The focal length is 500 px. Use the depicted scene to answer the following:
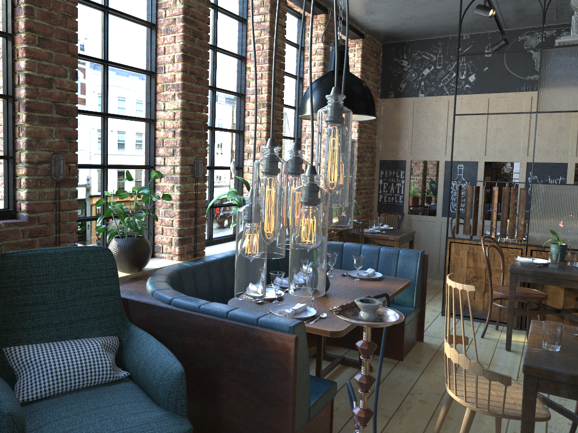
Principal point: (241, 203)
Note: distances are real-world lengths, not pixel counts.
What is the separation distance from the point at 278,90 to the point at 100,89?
193cm

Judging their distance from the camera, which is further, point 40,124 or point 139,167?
point 139,167

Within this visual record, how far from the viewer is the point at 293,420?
2.21 metres

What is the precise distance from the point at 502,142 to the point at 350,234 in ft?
7.90

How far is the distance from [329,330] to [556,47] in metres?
3.74

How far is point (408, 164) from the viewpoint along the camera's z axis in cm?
702

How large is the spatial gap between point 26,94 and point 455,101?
13.6ft

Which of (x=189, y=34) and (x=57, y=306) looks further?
(x=189, y=34)

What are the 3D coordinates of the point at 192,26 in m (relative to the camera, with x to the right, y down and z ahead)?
(-0.36, -1.27, 3.56)

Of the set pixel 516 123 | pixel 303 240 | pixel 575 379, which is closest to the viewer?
pixel 303 240

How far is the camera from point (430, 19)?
19.6 feet

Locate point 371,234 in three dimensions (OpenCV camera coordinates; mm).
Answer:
(1565, 377, 6015)

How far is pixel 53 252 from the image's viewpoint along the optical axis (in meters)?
2.44

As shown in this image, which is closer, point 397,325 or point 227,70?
point 397,325

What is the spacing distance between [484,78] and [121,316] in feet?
19.2

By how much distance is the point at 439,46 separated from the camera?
22.1ft

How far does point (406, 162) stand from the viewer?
705 centimetres

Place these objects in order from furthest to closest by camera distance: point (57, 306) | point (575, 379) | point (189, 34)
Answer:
point (189, 34)
point (57, 306)
point (575, 379)

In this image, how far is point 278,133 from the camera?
475 cm

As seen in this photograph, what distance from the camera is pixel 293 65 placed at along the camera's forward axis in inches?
218

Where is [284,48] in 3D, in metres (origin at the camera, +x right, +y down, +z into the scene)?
(0.40, -1.48, 4.72)

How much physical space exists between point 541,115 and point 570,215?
6.80 feet

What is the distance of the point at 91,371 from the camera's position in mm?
2256
